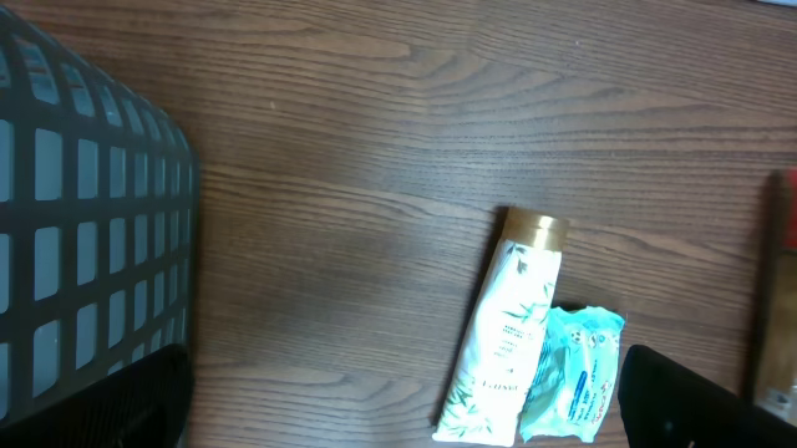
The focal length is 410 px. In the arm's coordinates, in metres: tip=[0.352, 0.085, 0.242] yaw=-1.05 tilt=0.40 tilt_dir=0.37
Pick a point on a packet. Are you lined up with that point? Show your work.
Packet: pixel (568, 400)
Spot straight below the gripper: (380, 248)
Offset right in the picture ≈ 0.154 m
Offset up in the picture ≈ -0.121 m
Picture right, in the arm's axes = (cos(yaw), sin(yaw)) = (cos(-1.05), sin(-1.05)) = (0.498, -0.867)
Picture up, in the arm's axes = (-sin(yaw), cos(yaw)) = (0.867, 0.498)
Move = offset right × picture right + offset up × picture up = 0.154 × (0.498, -0.867) + (-0.121) × (0.867, 0.498) = (-0.028, -0.194) m
New position = tip + move = (0.352, 0.085) + (-0.028, -0.194) = (0.324, -0.109) m
Length of the move = √((-0.028)² + (-0.194)²) = 0.196 m
Lined up (within 0.02 m)? 0.196 ≥ 0.02, so no
